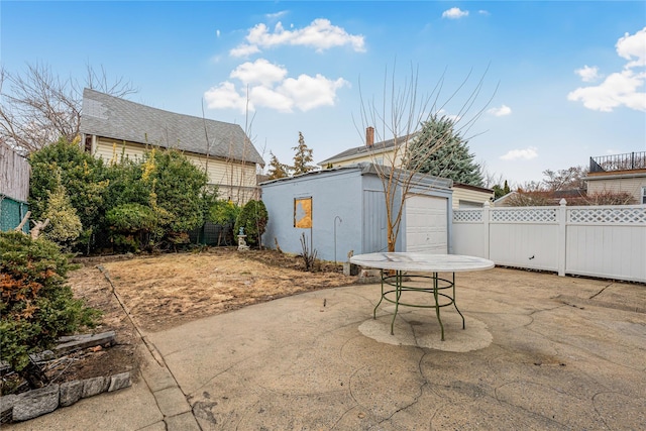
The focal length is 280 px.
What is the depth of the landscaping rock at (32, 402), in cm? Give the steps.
Edges: (12, 410), (59, 397)
Real size: about 27.0 cm
Size in pixels = sqrt((59 - 12)^2 + (410 - 397)^2) = 49 px
Depth = focal length * real size / size in pixels = 280 * 27.0 / 49 = 154.3 cm
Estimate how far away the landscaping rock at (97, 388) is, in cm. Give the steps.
Edges: (82, 389), (108, 383)
Real size: about 17.0 cm
Size in pixels = sqrt((108 - 82)^2 + (389 - 383)^2) = 27 px
Depth = focal length * real size / size in pixels = 280 * 17.0 / 27 = 176.3 cm
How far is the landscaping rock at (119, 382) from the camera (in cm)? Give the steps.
Edges: (107, 389), (131, 382)
Real size: about 16.4 cm
Size in pixels = sqrt((131 - 107)^2 + (389 - 382)^2) = 25 px
Depth = focal length * real size / size in pixels = 280 * 16.4 / 25 = 183.7 cm
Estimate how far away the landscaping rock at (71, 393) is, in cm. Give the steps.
Edges: (71, 381), (71, 405)
Real size: about 14.1 cm
Size in pixels = 405 - 381 = 24 px
Depth = focal length * real size / size in pixels = 280 * 14.1 / 24 = 164.5 cm
